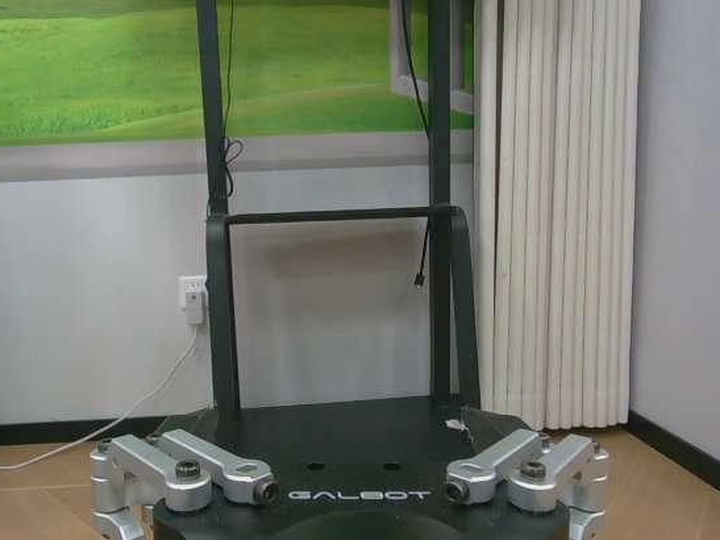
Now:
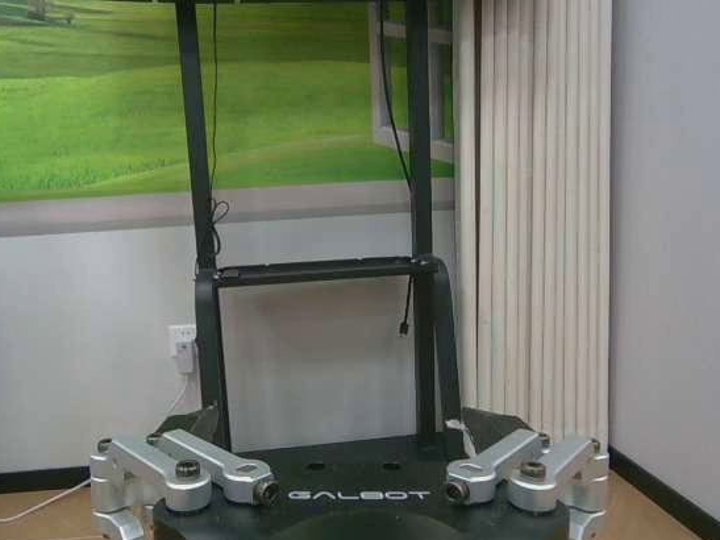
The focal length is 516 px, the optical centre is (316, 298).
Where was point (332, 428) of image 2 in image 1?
[343, 388]
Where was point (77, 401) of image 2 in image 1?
[84, 352]
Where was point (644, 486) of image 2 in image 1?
[666, 448]
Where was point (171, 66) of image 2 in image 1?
[187, 9]
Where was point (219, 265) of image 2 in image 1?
[231, 209]
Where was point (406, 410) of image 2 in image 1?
[420, 369]
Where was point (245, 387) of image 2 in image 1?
[255, 343]
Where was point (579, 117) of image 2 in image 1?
[606, 63]
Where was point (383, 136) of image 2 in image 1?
[402, 85]
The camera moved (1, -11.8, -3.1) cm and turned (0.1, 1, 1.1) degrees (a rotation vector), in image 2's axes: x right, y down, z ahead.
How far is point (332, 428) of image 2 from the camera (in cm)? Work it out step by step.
In image 1: (343, 388)
Lens distortion: small
With the camera's turn undone = (343, 388) rotated by (-0.1, -1, -1.1) degrees = (336, 388)
Shift in y = 388 - 428 = -40 px
Pixels from centre = 388 - 298 = 90 px
Depth = (focal length × move down - pixels from centre × move ahead) / shift = (516 × (-11.8) - 90 × (-3.1)) / (-40) = (-6088.8 - (-279)) / (-40) = -5809.8 / (-40) = 145.2 cm
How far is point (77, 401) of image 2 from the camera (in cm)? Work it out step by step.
In image 1: (84, 352)
Lens distortion: small
With the camera's turn undone = (84, 352) rotated by (-0.1, -1, -1.1) degrees = (74, 358)
Shift in y = 358 - 401 = -43 px
Pixels from centre = 358 - 298 = 60 px
Depth = (focal length × move down - pixels from centre × move ahead) / shift = (516 × (-11.8) - 60 × (-3.1)) / (-43) = (-6088.8 - (-186)) / (-43) = -5902.8 / (-43) = 137.3 cm
